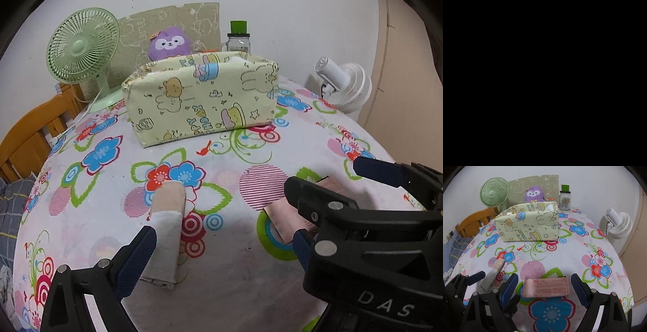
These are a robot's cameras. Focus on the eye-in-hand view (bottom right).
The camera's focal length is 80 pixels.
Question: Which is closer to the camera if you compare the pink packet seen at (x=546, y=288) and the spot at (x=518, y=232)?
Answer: the pink packet seen at (x=546, y=288)

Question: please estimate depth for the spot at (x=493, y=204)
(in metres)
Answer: 0.34m

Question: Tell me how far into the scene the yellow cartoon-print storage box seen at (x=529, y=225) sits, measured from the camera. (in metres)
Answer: 0.20m

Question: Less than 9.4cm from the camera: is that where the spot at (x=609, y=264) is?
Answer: no

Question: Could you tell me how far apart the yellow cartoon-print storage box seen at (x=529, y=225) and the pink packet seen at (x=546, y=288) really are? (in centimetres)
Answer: 16cm

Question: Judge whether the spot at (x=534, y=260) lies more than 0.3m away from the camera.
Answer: no

